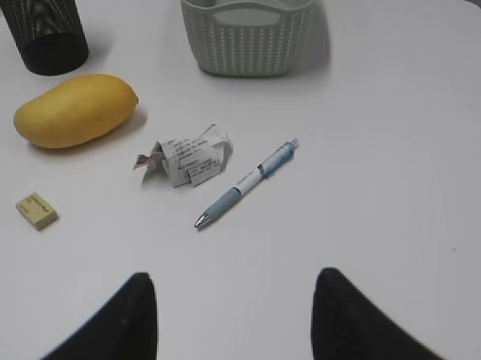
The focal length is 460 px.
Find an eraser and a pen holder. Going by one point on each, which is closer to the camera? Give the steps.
Eraser: at (32, 207), depth ≈ 40.8 cm
Pen holder: at (46, 28), depth ≈ 50.5 cm
Comparison: 40.8 < 50.5
Closer to the camera: eraser
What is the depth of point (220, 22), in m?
0.474
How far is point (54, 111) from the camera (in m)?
0.430
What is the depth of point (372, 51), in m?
0.563
